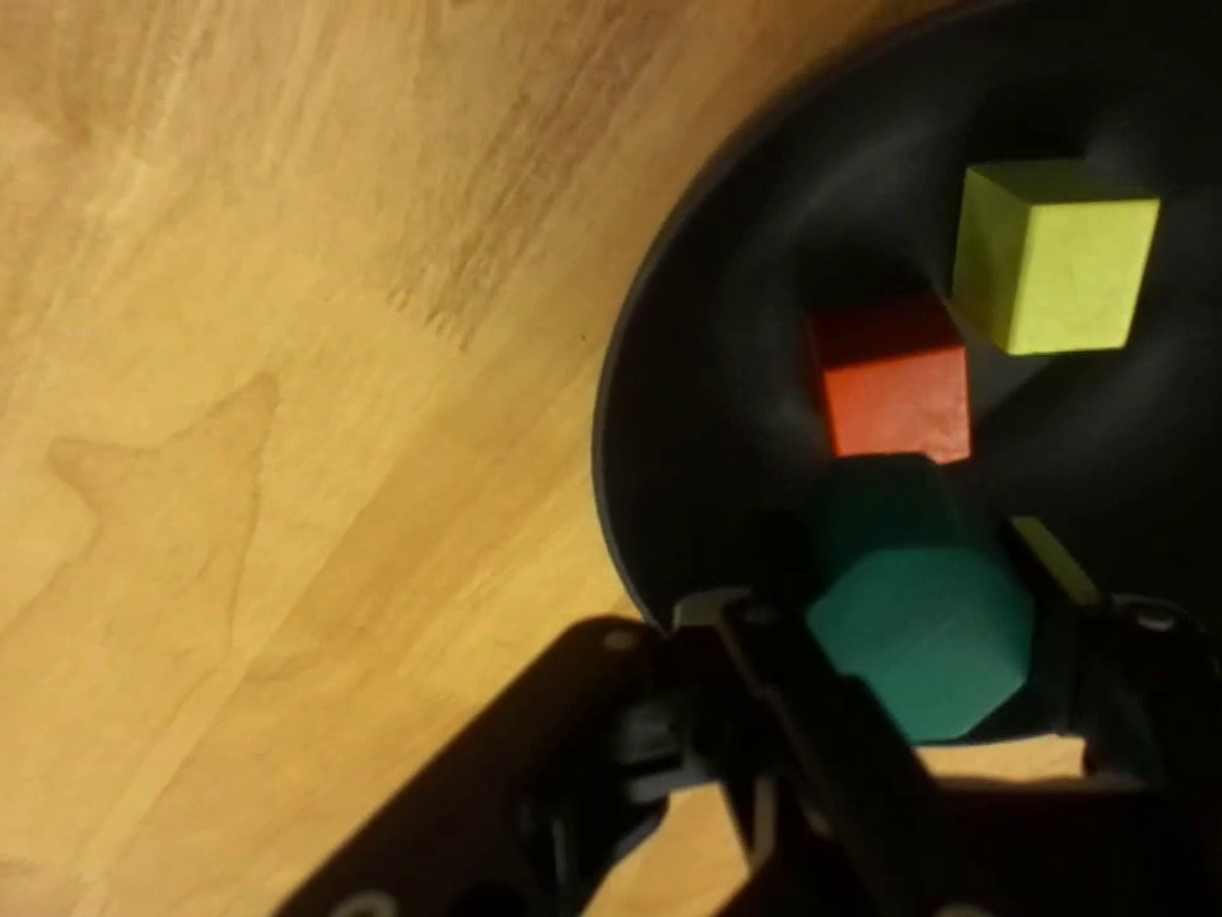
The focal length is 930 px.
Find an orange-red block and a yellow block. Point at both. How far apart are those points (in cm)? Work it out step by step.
Orange-red block: at (896, 401), depth ~ 21.1 cm
Yellow block: at (1085, 274), depth ~ 19.8 cm
Difference across the image ~ 4.6 cm
Depth difference = 21.1 - 19.8 = 1.3 cm
Total distance = sqrt(difference across the image**2 + depth difference**2) = sqrt(4.6**2 + 1.3**2) = 4.8 cm
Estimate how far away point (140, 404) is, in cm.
23.0
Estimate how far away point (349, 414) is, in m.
0.237
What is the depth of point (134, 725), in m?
0.295
